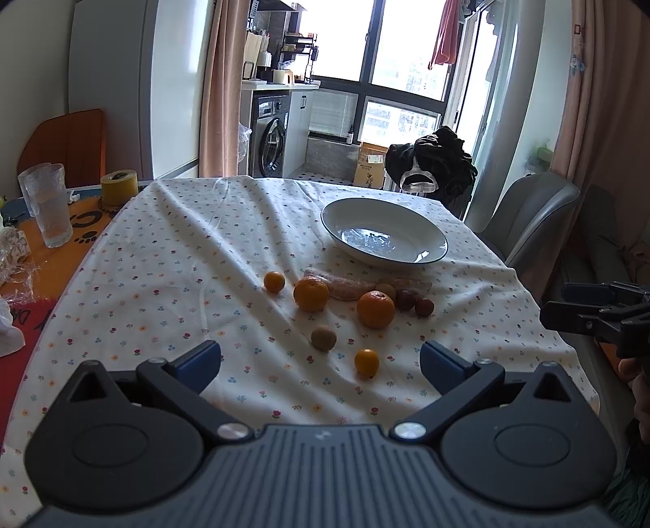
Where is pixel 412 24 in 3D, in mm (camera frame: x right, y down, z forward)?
(834, -2262, 2000)

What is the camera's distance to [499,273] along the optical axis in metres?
0.47

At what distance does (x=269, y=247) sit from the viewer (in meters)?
0.44

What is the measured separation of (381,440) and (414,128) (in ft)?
10.21

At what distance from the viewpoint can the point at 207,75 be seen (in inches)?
40.91

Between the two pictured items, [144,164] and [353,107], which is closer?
[144,164]

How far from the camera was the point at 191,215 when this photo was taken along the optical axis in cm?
46.4

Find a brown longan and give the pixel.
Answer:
(323,337)

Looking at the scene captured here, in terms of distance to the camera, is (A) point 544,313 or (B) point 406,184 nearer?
(A) point 544,313

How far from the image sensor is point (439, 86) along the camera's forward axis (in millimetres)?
2302

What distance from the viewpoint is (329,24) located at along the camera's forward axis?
7.364 ft

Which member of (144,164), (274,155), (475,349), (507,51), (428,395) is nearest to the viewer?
(428,395)

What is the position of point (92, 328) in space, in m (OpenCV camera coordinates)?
(-0.254, 0.064, 0.261)

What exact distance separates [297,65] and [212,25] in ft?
5.90

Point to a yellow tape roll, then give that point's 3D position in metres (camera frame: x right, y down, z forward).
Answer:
(118, 187), at (-0.396, -0.162, 0.477)

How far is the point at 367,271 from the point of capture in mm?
428

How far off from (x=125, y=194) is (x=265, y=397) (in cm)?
49.2

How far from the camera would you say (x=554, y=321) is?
6.11 inches

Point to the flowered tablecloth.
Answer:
(183, 252)

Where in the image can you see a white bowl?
(431, 232)

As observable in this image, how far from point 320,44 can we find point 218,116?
2.02m
